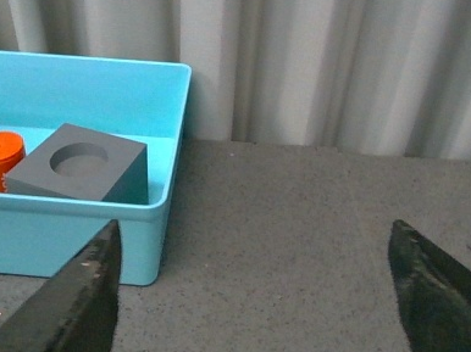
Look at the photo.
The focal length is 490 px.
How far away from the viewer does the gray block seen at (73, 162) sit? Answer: 0.440 m.
